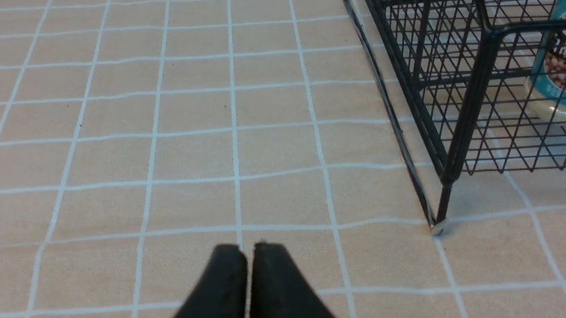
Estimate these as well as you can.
the depth at the point at (12, 109)? Answer in a sentence. -> The distance between the camera and the point at (12, 109) comes out to 36.8 cm.
Tell me how far into the scene the point at (147, 141) sits, measured from the camera. Answer in a sentence. -> The camera sees the point at (147, 141) at a depth of 34.5 cm.
Please determine how far apart the point at (417, 71) and the point at (116, 128) are. Answer in a sentence. -> A string stretched from the point at (417, 71) to the point at (116, 128) would measure 17.7 cm.
